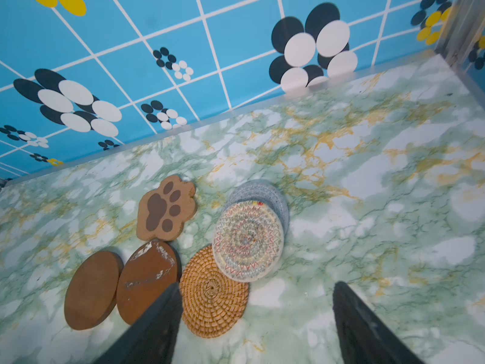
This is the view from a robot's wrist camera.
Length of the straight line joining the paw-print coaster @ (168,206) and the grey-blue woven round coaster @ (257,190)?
16.7 cm

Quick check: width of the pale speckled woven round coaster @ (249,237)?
10.2 cm

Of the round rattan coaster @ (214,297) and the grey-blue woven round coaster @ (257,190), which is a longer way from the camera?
The grey-blue woven round coaster

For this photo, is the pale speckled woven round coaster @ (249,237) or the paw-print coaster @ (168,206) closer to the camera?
The pale speckled woven round coaster

